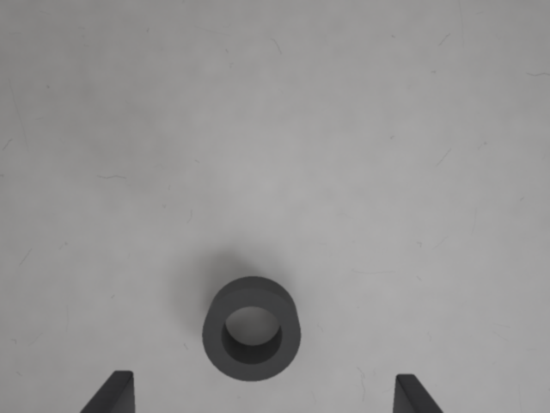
How much left-right adjustment before the fingers are lined up with the roll of tape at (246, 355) in centimetres? Answer in a sentence.
Seen from the wrist camera, the roll of tape is offset from the fingertips by 1.1cm to the left.

How much lateral travel brings the tool tip in line with the surface at (131, 83) in centimetres? Answer in a sentence.
The lateral offset of the surface at (131, 83) from the gripper fingertips is 7.1cm to the left.

What is the distance that the fingertips are from the surface at (186, 353) in centimetres? Answer in a sentence.
The surface at (186, 353) is located 8.7cm from the end effector's fingertips.

Hey, is the hand aimed at the surface at (82, 314) to within about 4cm? (yes/no)
No.

How far forward must the end effector still travel before its fingertips draw even with the surface at (82, 314) in centimetres? Answer in a sentence.
The surface at (82, 314) lies ahead of the gripper tips, along the gripper axis, by 6.9cm.

How far up or down in the gripper frame must the TCP shift to be aligned with the surface at (131, 83) in centimetres? Answer in a sentence.
In the gripper's frame, the surface at (131, 83)'s up/down displacement from the approach line is 12.5cm up.

